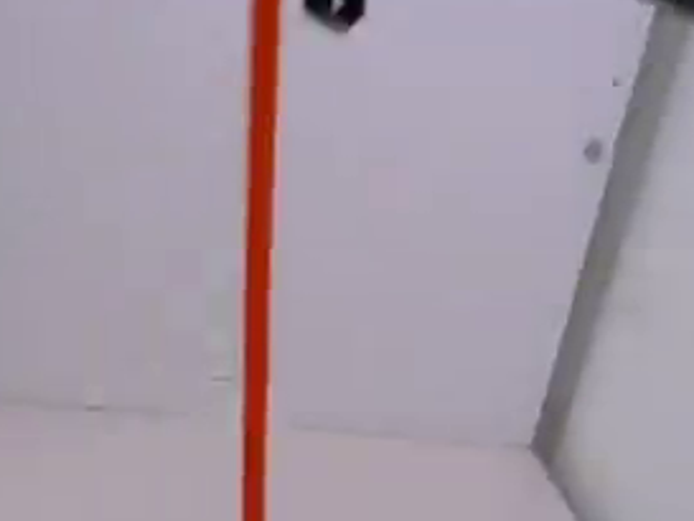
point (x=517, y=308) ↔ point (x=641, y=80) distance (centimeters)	23
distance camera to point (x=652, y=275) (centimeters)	90
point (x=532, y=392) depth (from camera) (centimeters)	100
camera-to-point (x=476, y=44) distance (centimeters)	88
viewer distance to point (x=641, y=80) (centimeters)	92
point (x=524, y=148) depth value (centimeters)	92
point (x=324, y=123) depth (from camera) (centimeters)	88
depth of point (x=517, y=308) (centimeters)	97
